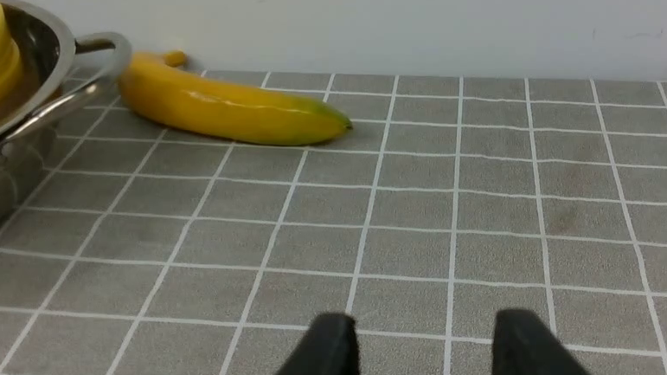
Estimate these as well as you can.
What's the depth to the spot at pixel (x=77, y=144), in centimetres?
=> 47.8cm.
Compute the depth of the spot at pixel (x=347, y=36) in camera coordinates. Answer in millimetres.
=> 543mm.
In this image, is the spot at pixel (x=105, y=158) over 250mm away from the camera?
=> Yes.
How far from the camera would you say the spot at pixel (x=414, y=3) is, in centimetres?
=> 52.1cm.
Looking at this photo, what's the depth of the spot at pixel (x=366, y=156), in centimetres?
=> 45.2cm.
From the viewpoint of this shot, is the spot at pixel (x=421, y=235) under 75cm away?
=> Yes.
